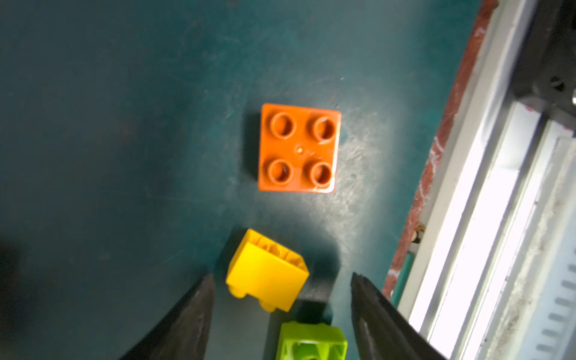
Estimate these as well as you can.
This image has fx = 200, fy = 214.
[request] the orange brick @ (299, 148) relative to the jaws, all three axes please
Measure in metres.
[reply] right by 0.006, up by 0.061, forward by 0.013
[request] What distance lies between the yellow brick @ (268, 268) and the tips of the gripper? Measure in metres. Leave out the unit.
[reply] 0.017
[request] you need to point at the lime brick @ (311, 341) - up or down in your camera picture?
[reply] down
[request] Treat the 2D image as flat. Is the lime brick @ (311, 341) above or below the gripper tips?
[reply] below
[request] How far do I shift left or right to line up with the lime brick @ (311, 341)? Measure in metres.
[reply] right by 0.013
